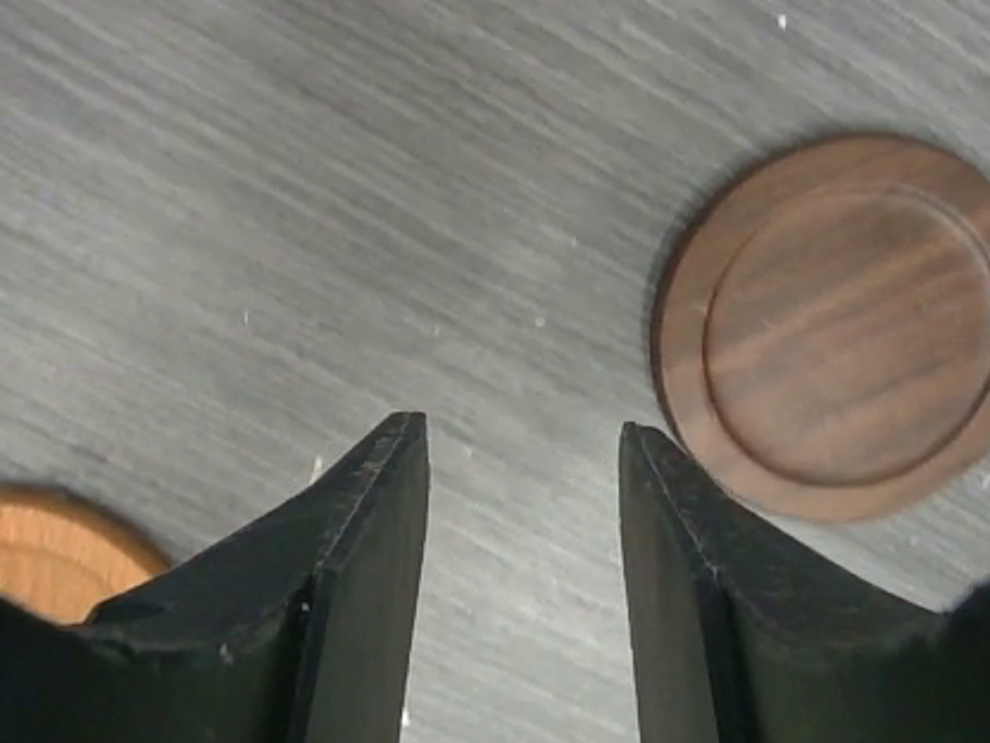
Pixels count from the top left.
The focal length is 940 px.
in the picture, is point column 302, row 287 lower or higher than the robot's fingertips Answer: Higher.
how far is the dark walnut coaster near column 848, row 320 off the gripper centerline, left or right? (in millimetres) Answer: Right 73 millimeters.
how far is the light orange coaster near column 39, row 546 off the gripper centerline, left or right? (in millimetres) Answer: Left 109 millimeters.
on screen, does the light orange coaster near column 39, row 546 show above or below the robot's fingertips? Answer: Below.
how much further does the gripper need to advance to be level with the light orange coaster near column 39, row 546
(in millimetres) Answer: 13 millimeters.
